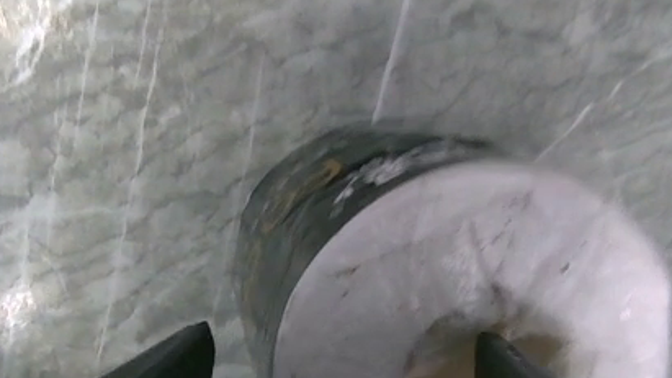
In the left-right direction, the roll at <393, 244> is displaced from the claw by 11 millimetres to the right.
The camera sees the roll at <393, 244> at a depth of 130 millimetres.
